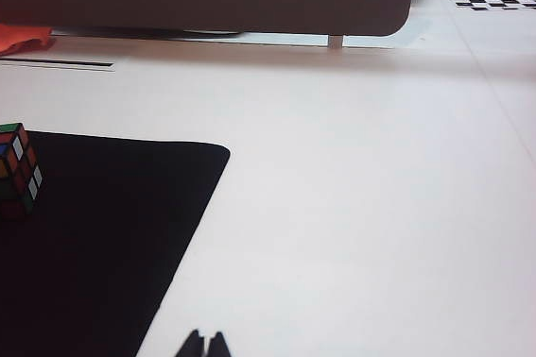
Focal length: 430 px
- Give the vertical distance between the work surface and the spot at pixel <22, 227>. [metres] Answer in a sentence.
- The spot at pixel <22, 227> is 0.000 m above the work surface.
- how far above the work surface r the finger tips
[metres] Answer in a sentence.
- To bring its tips level with the work surface, the hand must descend 0.132 m.
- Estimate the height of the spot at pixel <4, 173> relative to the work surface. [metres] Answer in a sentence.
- Relative to the work surface, the height of the spot at pixel <4, 173> is 0.047 m.
